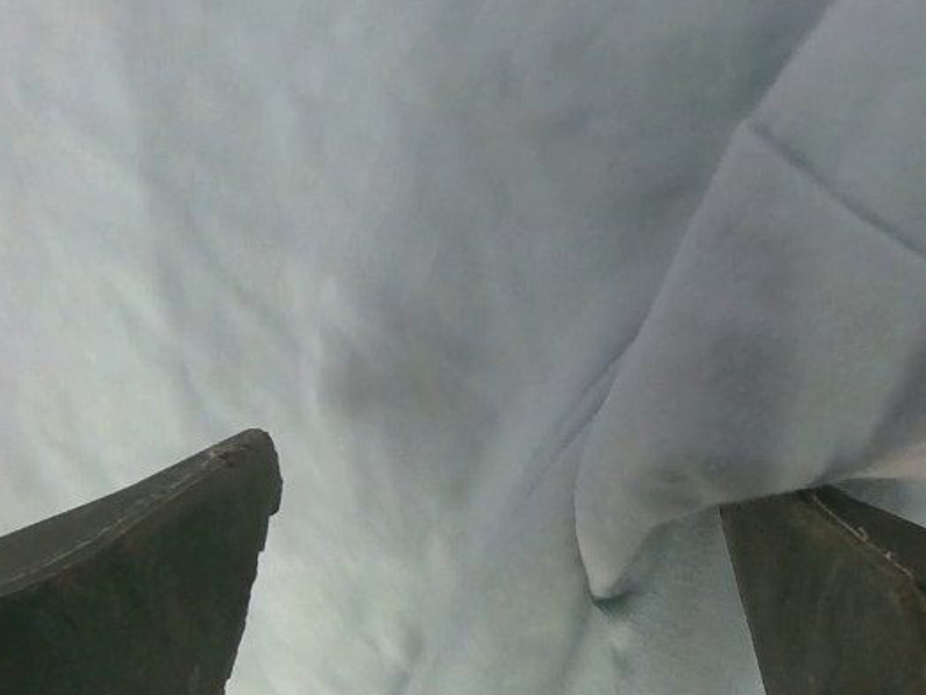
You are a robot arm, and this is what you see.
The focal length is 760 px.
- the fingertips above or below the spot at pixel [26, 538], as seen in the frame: Above.
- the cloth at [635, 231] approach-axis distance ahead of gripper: 0.025 m.
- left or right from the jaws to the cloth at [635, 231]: Right.
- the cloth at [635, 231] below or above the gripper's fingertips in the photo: Above.
